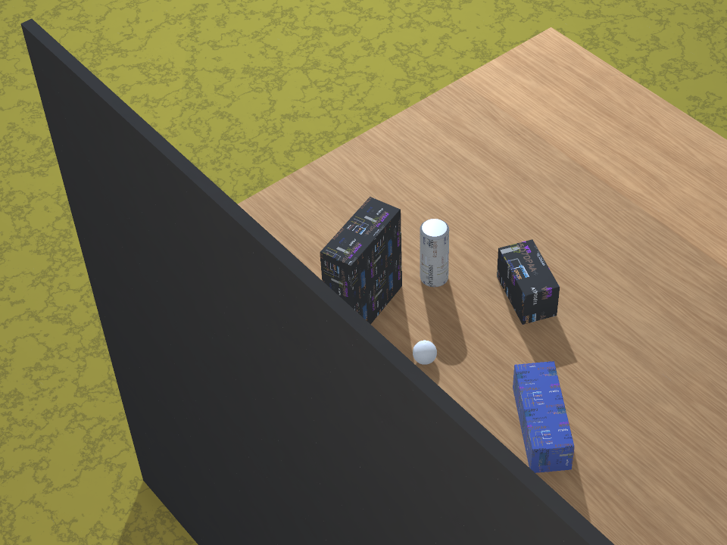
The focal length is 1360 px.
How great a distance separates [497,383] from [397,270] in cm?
28.5

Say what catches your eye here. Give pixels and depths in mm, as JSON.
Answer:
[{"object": "can", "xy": [434, 252], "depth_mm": 2451}, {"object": "box", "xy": [543, 417], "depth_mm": 2230}]

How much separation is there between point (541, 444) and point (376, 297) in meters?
0.431

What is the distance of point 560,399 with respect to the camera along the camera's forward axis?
2.254 meters

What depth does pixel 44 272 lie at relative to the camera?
137.70 inches

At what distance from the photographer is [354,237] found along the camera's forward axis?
7.666 ft

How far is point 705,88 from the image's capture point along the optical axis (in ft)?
12.824

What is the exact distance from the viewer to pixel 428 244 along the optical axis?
2.441 metres

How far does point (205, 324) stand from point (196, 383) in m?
0.232

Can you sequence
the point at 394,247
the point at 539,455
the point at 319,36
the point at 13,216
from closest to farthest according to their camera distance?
1. the point at 539,455
2. the point at 394,247
3. the point at 13,216
4. the point at 319,36

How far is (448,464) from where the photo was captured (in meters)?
1.646

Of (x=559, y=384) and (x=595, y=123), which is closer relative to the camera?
(x=559, y=384)

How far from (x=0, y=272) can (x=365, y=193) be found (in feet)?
4.083

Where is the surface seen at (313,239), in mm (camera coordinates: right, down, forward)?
(-97, -64, 2620)

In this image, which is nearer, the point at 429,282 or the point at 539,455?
the point at 539,455

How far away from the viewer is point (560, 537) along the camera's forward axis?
1499mm

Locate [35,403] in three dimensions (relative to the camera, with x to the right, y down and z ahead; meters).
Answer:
(-0.775, 0.309, 3.206)

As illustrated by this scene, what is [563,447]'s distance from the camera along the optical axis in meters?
2.188
